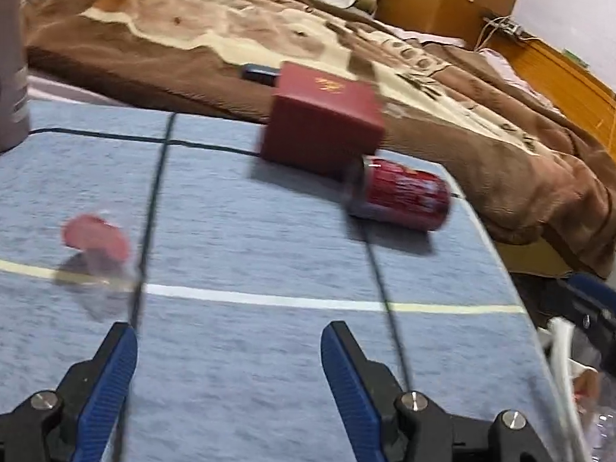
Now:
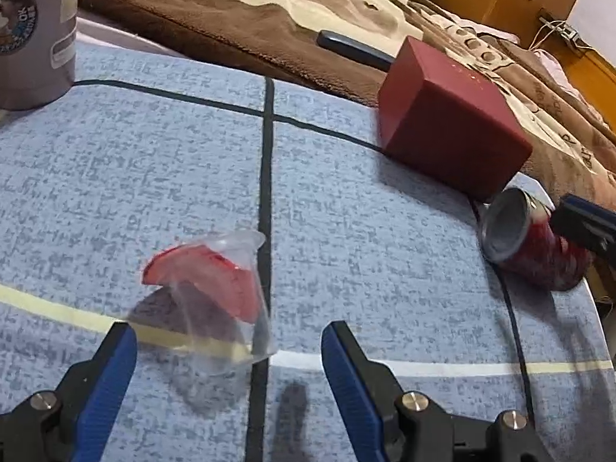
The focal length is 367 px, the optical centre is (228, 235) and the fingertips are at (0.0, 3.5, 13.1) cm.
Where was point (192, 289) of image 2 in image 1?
[96, 250]
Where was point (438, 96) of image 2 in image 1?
[294, 106]
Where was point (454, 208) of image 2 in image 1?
[321, 190]
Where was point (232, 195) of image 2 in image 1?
[131, 196]
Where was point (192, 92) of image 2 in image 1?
[111, 131]
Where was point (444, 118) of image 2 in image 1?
[303, 123]
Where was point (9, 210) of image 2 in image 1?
out of view
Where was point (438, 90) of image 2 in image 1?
[293, 102]
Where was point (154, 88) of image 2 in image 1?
[85, 130]
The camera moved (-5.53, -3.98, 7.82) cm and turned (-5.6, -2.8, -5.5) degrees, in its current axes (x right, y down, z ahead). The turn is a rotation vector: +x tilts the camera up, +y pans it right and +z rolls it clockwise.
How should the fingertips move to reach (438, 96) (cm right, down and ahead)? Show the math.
Same point in image 1: (294, 106)
Lens distortion: too large to triangulate
Estimated depth ≈ 18.3 cm
Right of the camera ≈ 12.6 cm
Down from the camera ≈ -8.4 cm
Offset = (right, down, depth) − fingertips = (12.6, -8.4, 18.3) − (0.0, 3.5, 13.1) = (12.6, -11.9, 5.2) cm
Is that point where the fingertips would close? no
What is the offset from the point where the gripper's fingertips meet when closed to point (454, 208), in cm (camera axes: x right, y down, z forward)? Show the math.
Same point in image 1: (321, 190)
Lens distortion: too large to triangulate
Estimated depth ≈ 21.5 cm
Right of the camera ≈ 15.4 cm
Down from the camera ≈ -1.9 cm
Offset = (right, down, depth) − fingertips = (15.4, -1.9, 21.5) − (0.0, 3.5, 13.1) = (15.4, -5.4, 8.4) cm
Is that point where the fingertips would close? no
